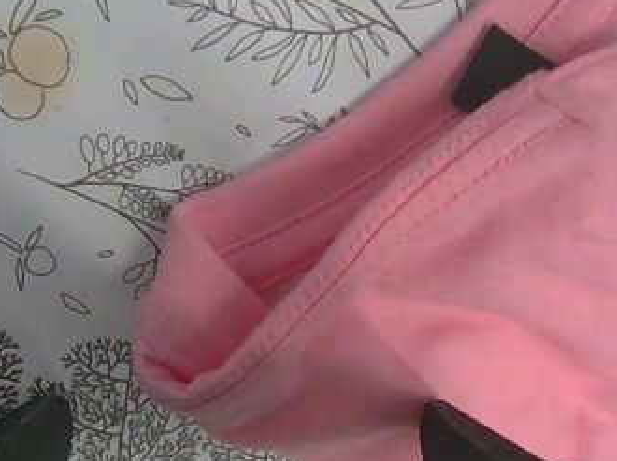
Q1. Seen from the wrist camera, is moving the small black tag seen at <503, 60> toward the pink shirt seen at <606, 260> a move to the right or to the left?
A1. Right.

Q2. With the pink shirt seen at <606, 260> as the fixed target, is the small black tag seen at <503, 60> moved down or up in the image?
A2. Down.

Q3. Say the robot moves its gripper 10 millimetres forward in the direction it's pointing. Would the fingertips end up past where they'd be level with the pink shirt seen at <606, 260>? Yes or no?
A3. No.

